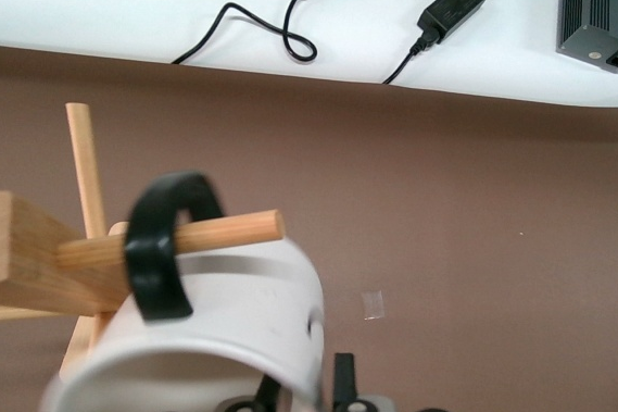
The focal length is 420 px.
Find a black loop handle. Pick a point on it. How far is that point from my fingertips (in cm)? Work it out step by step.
Where the fingertips would meet: pixel (313, 378), depth ~ 16.4 cm
Black loop handle: pixel (174, 192), depth ~ 13.6 cm
Ahead = object depth - fingertip depth = 13.6 - 16.4 = -2.8 cm
Right of the fingertips ~ -4.3 cm
Down from the fingertips ~ -7.1 cm
Total distance = sqrt(ahead**2 + right**2 + down**2) = sqrt((-2.8)**2 + (-4.3)**2 + (-7.1)**2) = 8.8 cm
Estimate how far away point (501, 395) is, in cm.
46.8
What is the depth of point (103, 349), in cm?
13.2
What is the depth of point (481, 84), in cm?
59.4
